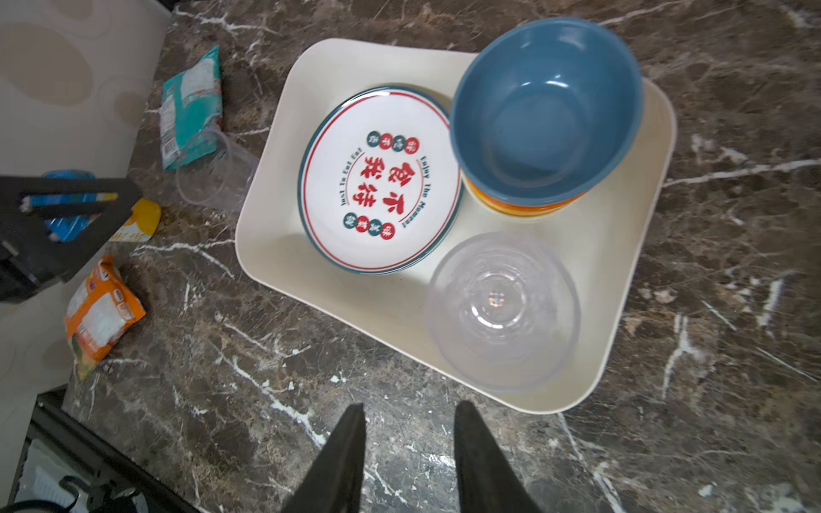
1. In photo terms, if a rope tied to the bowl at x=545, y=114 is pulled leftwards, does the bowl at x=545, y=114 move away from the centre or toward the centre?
toward the centre
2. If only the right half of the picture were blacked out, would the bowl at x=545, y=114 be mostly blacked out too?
yes
